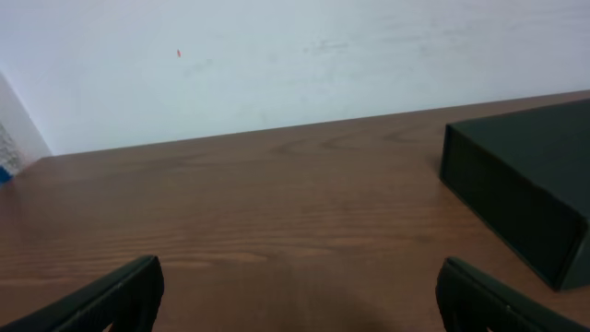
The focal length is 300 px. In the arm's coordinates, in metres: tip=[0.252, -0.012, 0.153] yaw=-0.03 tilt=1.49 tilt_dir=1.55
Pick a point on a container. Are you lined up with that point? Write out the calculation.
Container: at (522, 194)
Where the gripper would land if lowered vertically: below the image
Error right in the image ≈ 0.195 m
Error up in the image ≈ 0.155 m
Image right, in the arm's axes = (cos(yaw), sin(yaw)) = (cos(-0.03), sin(-0.03)) = (1.000, -0.030)
Image up, in the arm's axes = (-sin(yaw), cos(yaw)) = (0.030, 1.000)
Move = error right × image right + error up × image up = 0.195 × (1.000, -0.030) + 0.155 × (0.030, 1.000) = (0.200, 0.149) m
Goal = tip + move = (0.252, -0.012) + (0.200, 0.149) = (0.452, 0.137) m
Length of the move = √(0.200² + 0.149²) = 0.249 m
Lined up (within 0.02 m)? 0.249 ≥ 0.02, so no
